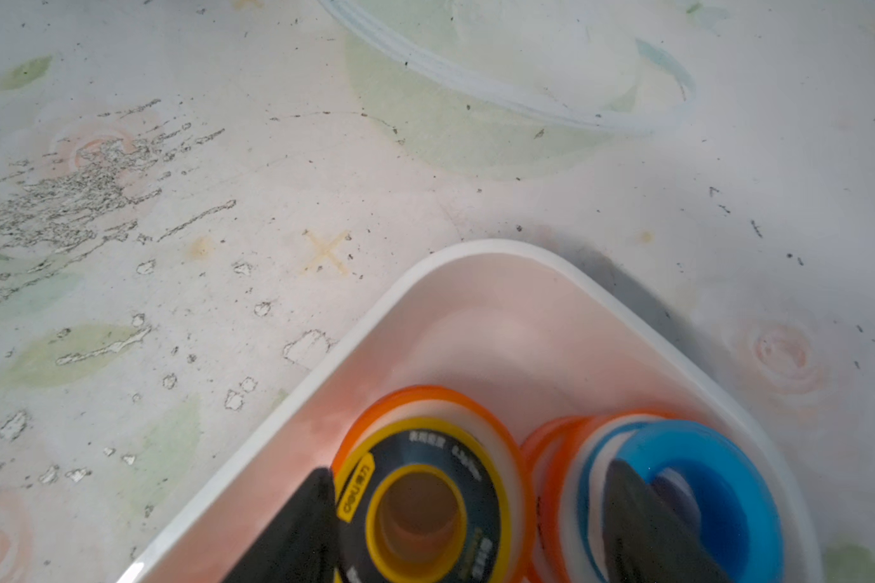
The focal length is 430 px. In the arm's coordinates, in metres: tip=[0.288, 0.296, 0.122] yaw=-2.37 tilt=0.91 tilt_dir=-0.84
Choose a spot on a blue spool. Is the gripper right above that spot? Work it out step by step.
Blue spool: pixel (707, 490)
Spot straight below the gripper: (452, 473)
Offset right in the image ≈ 0.084 m
Offset up in the image ≈ -0.005 m
Image right, in the arm's axes = (cos(yaw), sin(yaw)) = (cos(-2.37), sin(-2.37)) = (-0.717, -0.697)
Image up, in the arm's axes = (-sin(yaw), cos(yaw)) = (0.697, -0.717)
Move = offset right × image right + offset up × image up = 0.084 × (-0.717, -0.697) + (-0.005) × (0.697, -0.717) = (-0.064, -0.055) m
Goal = tip + move = (0.288, 0.296) + (-0.064, -0.055) = (0.224, 0.241) m
Length of the move = √((-0.064)² + (-0.055)²) = 0.084 m
Lined up (within 0.02 m)? 0.084 ≥ 0.02, so no
